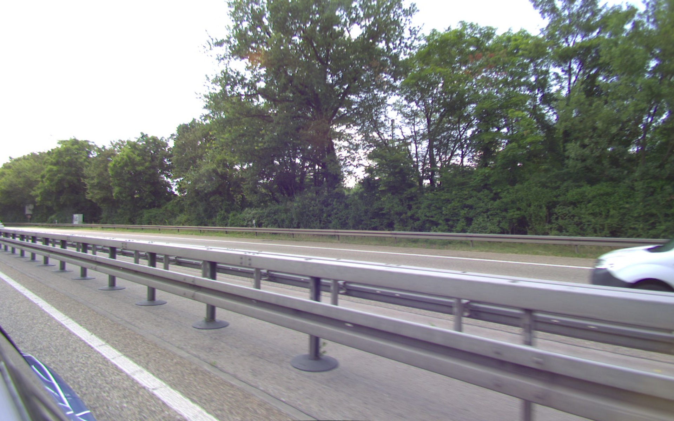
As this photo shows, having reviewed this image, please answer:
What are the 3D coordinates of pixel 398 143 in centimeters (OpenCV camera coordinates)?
(520, -499, 2737)

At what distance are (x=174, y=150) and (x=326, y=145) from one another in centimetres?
2682

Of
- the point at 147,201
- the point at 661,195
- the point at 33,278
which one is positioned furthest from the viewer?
the point at 147,201

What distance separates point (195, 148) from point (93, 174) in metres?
22.5

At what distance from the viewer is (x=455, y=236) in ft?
53.9

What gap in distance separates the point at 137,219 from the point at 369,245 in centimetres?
3806

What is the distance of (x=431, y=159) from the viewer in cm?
2844

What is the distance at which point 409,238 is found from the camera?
18053 millimetres

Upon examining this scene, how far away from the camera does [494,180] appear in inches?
707

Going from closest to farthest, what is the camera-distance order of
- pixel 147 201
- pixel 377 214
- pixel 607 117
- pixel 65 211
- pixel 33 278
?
pixel 33 278 < pixel 607 117 < pixel 377 214 < pixel 147 201 < pixel 65 211

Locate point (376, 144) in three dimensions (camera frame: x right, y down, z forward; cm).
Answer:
(299, -424, 2359)

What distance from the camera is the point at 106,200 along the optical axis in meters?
48.3

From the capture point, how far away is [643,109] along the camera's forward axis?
1257cm

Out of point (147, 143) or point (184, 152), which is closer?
point (184, 152)

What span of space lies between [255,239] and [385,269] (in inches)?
654

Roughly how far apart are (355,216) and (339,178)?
2.82 metres

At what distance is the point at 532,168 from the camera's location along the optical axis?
18.2 meters

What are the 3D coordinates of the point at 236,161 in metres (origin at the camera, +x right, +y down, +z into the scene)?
(-7.89, -3.82, 29.04)

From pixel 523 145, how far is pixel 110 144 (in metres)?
54.9

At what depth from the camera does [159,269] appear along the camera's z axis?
12.6 m

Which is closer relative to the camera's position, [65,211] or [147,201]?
[147,201]

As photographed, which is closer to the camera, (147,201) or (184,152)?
(184,152)

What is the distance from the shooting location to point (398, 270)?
11428 millimetres
